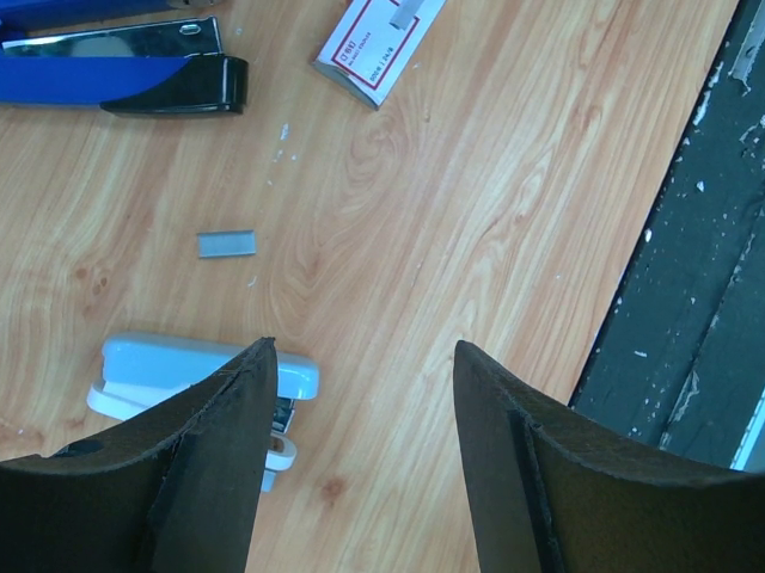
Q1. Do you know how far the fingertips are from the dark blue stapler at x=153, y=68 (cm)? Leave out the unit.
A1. 17.1

